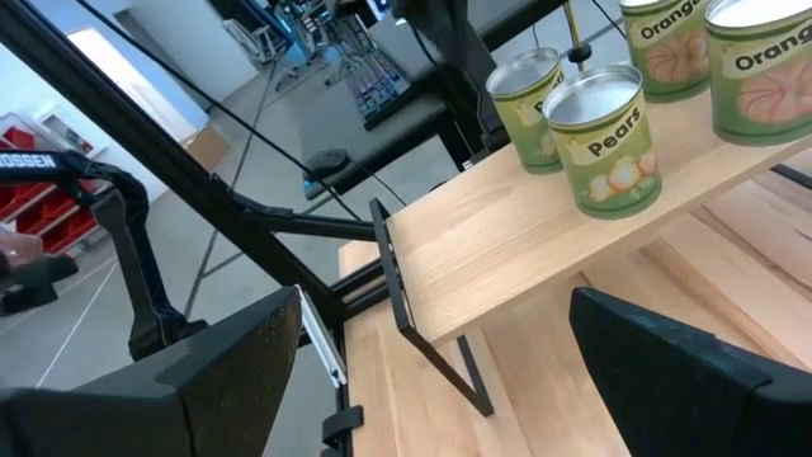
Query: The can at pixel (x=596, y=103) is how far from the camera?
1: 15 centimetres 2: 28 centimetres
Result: 2
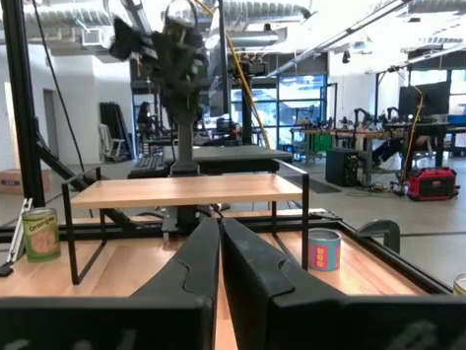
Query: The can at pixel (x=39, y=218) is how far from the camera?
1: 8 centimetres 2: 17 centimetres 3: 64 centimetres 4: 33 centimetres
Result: 3
